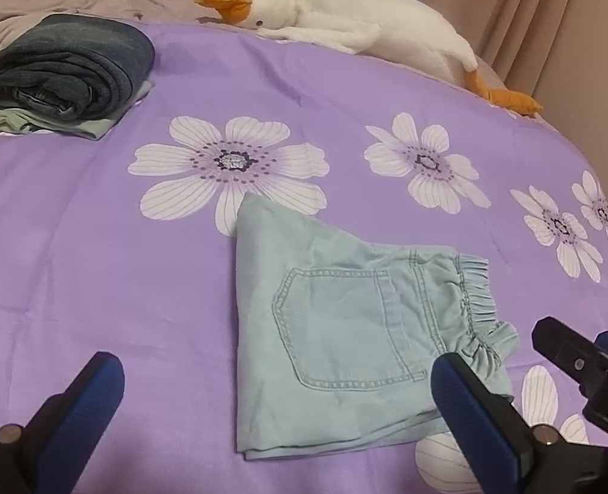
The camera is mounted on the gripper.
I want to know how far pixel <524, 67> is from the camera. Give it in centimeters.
137.0
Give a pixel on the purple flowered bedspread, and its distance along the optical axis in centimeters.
<71, 249>, 26.9 cm
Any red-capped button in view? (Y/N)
N
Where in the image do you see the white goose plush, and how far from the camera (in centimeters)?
<340, 21>, 73.2 cm
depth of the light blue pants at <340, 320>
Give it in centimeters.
27.2
